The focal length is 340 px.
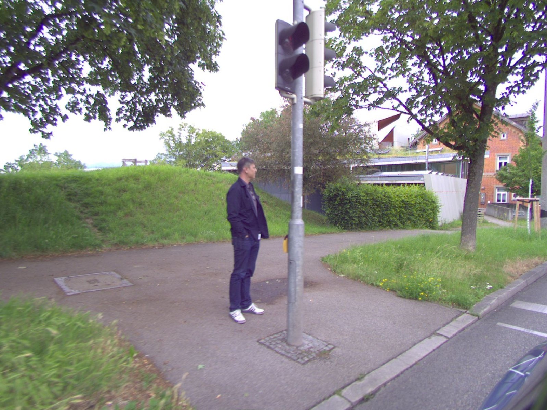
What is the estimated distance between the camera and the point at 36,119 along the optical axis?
30.0 feet

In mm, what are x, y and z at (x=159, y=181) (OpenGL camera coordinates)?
(-4131, 805, -12034)

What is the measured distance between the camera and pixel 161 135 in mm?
51097

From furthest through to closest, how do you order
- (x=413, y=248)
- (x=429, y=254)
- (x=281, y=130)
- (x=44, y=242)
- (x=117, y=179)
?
(x=281, y=130) → (x=117, y=179) → (x=413, y=248) → (x=429, y=254) → (x=44, y=242)

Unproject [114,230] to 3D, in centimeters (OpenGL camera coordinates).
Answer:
(-397, -62, -816)

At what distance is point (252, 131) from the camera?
55.3ft

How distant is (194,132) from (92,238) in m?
47.3

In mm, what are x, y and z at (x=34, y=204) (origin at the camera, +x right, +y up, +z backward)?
(-6201, 3, -8365)

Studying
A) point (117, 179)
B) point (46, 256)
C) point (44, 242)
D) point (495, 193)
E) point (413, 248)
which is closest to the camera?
point (46, 256)

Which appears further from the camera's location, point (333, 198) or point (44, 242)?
point (333, 198)

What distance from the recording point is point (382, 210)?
51.5 feet

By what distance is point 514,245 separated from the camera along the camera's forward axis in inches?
393

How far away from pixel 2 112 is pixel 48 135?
3.92 feet

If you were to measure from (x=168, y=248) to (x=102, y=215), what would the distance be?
2788mm

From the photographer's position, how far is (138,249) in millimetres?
7346

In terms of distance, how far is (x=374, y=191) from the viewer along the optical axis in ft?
49.1

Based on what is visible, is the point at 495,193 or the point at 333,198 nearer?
the point at 333,198

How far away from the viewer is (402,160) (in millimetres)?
29592

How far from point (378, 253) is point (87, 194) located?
8.42m

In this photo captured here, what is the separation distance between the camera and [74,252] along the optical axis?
674 centimetres

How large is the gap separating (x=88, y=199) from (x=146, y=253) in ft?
13.0

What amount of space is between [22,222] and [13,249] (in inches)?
59.8

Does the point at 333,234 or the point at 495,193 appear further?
the point at 495,193
